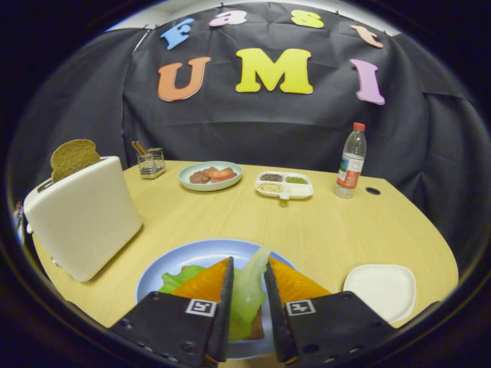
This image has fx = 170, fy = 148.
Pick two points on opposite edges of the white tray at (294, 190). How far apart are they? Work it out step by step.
Physical span ~ 16.6 cm
Opposite edges: (255, 183), (313, 188)
Span in the image = sqrt((313 - 255)**2 + (188 - 183)**2) = 58 px
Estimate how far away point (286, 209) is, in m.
0.369
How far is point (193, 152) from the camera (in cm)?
78.5
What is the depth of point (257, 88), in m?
0.625
